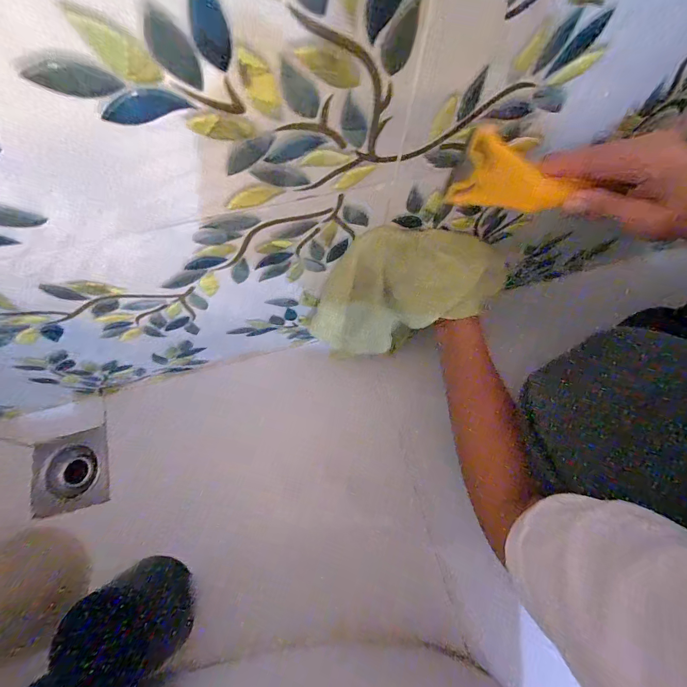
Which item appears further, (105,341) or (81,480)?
(81,480)

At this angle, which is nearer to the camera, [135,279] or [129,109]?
[129,109]

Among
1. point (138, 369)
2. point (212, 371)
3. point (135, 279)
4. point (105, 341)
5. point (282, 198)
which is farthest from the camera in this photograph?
point (212, 371)

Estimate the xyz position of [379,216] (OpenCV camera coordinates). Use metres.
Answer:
(0.031, -0.112, 0.305)

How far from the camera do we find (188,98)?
17.5 cm

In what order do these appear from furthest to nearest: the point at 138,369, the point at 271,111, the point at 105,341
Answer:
the point at 138,369, the point at 105,341, the point at 271,111

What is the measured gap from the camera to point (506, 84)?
21.6 centimetres

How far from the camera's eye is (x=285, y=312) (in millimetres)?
430

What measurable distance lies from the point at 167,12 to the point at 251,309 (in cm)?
27.5

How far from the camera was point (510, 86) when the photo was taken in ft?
0.716

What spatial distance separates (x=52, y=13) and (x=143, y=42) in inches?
1.20

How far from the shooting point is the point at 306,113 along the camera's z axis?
199 mm

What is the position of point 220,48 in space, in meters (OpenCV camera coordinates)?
(-0.056, -0.135, 0.159)

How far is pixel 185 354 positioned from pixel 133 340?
0.249ft

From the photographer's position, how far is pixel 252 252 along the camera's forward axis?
30.3cm

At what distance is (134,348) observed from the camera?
0.410 m

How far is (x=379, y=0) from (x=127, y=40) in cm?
11.2

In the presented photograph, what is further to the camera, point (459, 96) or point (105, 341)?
point (105, 341)

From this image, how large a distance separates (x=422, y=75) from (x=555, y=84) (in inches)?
3.88

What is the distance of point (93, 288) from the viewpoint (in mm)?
291

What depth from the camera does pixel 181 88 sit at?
0.557 feet

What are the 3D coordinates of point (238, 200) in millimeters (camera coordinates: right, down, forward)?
(-74, -100, 245)

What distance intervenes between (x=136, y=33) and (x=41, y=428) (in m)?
0.540
